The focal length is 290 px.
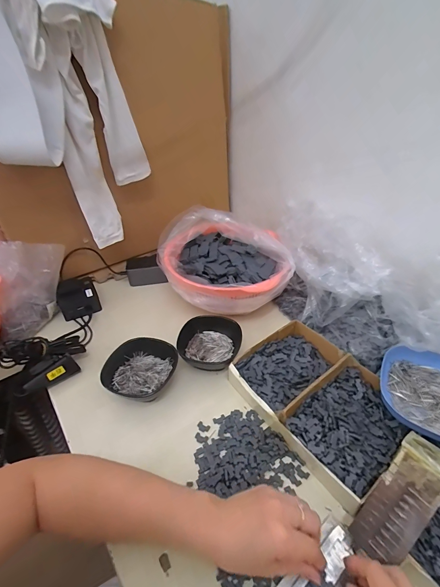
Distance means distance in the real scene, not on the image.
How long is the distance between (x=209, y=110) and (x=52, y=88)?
0.418m

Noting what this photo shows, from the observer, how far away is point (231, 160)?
78.1cm

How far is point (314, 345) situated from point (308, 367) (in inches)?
2.09

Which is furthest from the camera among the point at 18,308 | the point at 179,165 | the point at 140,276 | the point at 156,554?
the point at 179,165

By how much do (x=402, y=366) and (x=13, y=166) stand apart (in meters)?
0.691

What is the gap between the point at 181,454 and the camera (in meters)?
0.410

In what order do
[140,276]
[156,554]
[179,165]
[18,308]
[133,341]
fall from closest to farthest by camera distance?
[156,554], [133,341], [18,308], [140,276], [179,165]

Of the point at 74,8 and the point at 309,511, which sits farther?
the point at 74,8

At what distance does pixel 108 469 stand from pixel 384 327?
450mm

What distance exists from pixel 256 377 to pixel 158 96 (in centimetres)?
65.7

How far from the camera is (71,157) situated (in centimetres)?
54.1

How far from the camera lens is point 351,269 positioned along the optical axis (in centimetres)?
47.2

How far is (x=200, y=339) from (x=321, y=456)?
0.271 meters

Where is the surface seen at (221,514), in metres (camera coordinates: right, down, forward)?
(0.003, 0.216, 0.297)

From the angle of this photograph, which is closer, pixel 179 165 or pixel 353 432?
pixel 353 432

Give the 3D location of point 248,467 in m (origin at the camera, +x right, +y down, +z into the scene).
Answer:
(0.038, 0.224, 0.387)

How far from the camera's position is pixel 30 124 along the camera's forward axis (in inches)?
26.42

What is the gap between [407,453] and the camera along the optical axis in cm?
31.4

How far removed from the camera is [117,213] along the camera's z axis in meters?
0.622

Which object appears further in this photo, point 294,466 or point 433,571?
point 294,466

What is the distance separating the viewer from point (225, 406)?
0.457 metres

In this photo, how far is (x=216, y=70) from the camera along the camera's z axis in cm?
68.9

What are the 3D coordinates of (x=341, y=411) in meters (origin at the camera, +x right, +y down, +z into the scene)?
(0.168, 0.162, 0.402)
